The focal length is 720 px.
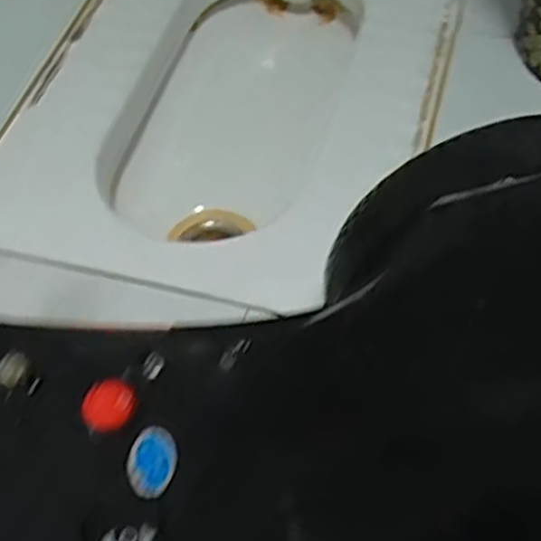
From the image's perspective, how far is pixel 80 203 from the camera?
2.313 feet

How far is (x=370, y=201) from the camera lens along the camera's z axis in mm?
429

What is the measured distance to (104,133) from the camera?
727mm

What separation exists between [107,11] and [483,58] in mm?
438

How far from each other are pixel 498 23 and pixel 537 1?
0.412 ft

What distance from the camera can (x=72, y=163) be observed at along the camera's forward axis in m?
0.726

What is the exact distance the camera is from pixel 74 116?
75.2cm

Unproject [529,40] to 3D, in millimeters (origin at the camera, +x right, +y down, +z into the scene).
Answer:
(264, -235, 719)

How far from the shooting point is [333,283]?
0.446 metres

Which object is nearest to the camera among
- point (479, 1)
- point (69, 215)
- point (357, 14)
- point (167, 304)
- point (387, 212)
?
point (387, 212)

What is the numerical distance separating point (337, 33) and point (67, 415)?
0.825 m

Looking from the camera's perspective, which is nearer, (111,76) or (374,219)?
(374,219)

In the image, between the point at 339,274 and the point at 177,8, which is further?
the point at 177,8

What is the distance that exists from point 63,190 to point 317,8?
0.442 m

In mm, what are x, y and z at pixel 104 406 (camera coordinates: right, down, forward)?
(-54, 44, 236)

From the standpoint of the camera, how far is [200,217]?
829 mm

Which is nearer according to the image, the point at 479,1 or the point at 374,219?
the point at 374,219

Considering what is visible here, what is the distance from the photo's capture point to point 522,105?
0.775 metres

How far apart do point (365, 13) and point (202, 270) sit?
44.1 cm

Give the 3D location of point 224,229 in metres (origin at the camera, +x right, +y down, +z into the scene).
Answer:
(-0.054, -0.049, 0.841)

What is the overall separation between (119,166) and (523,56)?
1.436 ft

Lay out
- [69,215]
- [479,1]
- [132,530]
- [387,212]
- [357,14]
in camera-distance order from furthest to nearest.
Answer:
[357,14] → [479,1] → [69,215] → [387,212] → [132,530]

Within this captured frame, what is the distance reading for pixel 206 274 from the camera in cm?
65.0
